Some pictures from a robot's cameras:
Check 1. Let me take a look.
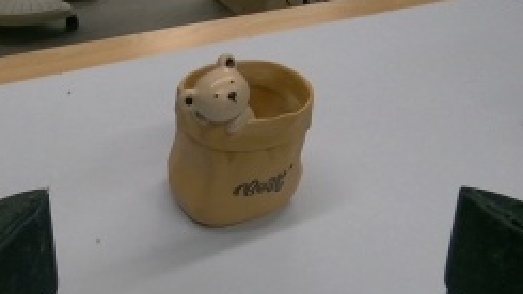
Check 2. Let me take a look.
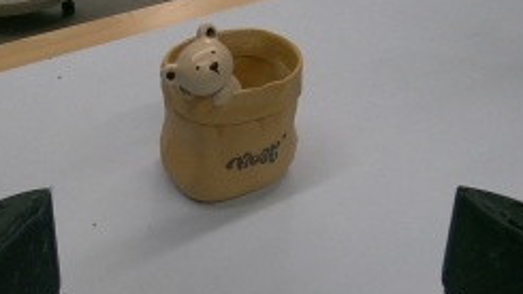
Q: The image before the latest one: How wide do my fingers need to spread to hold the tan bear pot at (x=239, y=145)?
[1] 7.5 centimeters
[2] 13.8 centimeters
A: [1]
